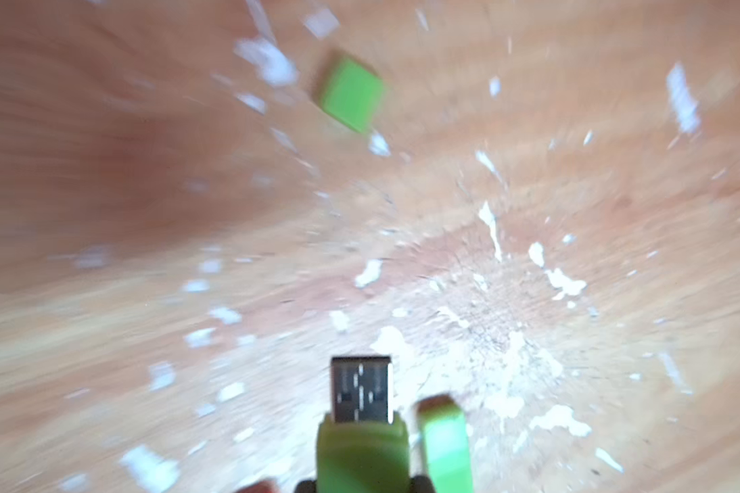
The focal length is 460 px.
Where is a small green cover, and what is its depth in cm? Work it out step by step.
Location: (354, 86)
Endpoints: (327, 79), (376, 108)
Span in pixels = sqrt((376 - 327)^2 + (108 - 79)^2) = 57 px
Physical span ≈ 1.9 cm
Distance from the camera = focal length * physical span / span in pixels = 460 * 1.9 / 57 = 15.3 cm
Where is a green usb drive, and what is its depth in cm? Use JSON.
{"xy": [363, 448], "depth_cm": 8.6}
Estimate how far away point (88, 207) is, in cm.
14.4
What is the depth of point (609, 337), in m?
0.208
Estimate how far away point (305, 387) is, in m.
0.173
